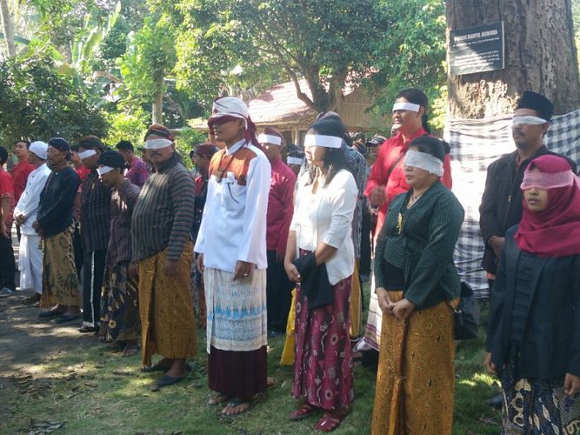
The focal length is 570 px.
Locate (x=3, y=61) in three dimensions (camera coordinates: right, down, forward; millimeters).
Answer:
(-5170, -2821, 10317)

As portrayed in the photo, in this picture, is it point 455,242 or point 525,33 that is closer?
point 455,242

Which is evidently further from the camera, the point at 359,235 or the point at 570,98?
the point at 359,235

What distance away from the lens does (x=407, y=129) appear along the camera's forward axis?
419 cm

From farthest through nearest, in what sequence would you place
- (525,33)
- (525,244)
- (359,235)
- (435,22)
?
(435,22)
(359,235)
(525,33)
(525,244)

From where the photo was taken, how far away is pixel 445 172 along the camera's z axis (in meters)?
4.03

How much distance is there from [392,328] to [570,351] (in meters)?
0.91

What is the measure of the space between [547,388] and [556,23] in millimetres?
3608

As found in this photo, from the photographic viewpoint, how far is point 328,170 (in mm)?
3906

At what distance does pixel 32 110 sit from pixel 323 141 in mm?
7587

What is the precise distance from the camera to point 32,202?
7343mm

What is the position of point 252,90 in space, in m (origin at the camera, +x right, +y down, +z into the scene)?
(-1.60, -5.42, 24.44)

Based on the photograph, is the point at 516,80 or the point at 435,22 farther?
the point at 435,22

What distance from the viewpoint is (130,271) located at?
207 inches

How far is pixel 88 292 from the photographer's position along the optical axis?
6.17m

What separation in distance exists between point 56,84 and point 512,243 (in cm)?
931

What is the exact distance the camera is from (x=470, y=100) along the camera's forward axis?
5413 mm

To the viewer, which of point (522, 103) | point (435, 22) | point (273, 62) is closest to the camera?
point (522, 103)

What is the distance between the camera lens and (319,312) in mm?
3840

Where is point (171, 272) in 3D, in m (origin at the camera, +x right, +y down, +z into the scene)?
(-0.95, 0.44, 4.58)

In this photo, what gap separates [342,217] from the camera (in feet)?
12.3

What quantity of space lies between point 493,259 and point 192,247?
9.00 feet

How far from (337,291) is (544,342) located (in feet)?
4.61
